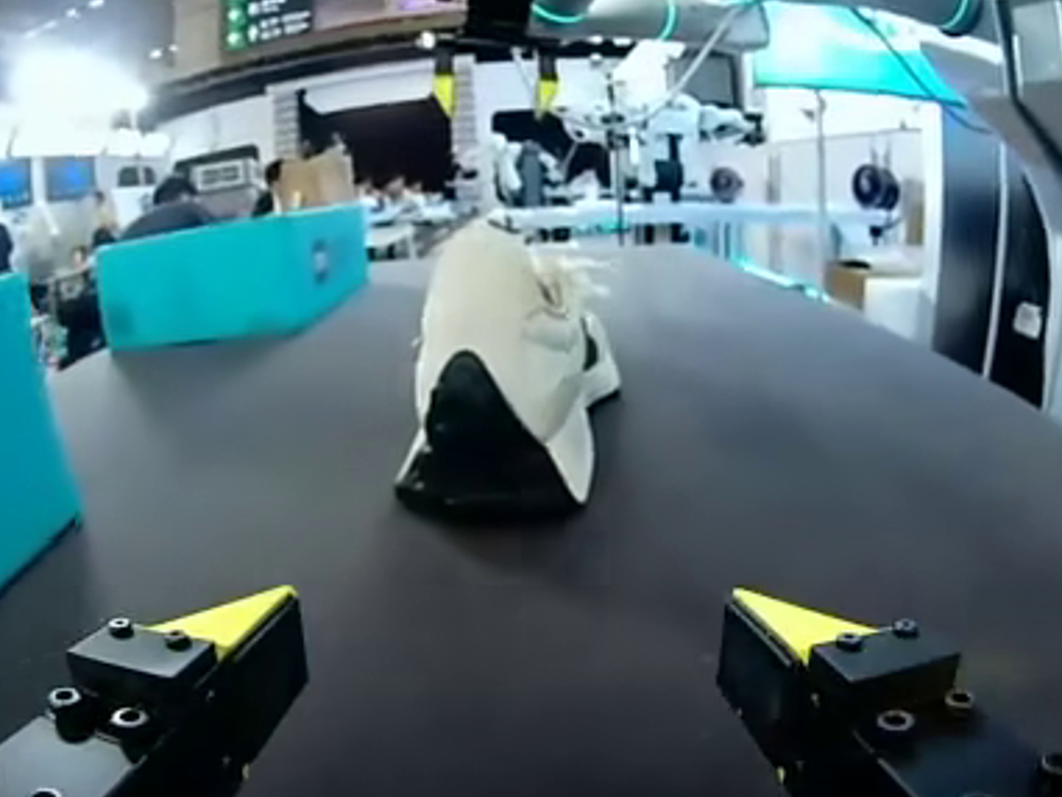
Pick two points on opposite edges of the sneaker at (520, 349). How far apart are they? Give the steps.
Real size ≈ 11.4 cm
Edges: (495, 516), (535, 260)
Size in pixels = √((535 − 495)² + (516 − 260)²) = 259 px
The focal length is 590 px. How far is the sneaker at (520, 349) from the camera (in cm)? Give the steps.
Depth = focal length × real size ÷ size in pixels = 590 × 11.4 ÷ 259 = 26.0 cm
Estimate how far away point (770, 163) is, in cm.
444.6
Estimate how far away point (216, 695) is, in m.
0.067
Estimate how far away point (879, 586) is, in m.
0.188
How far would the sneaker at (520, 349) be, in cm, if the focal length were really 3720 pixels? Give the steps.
Depth = focal length × real size ÷ size in pixels = 3720 × 11.4 ÷ 259 = 163.7 cm
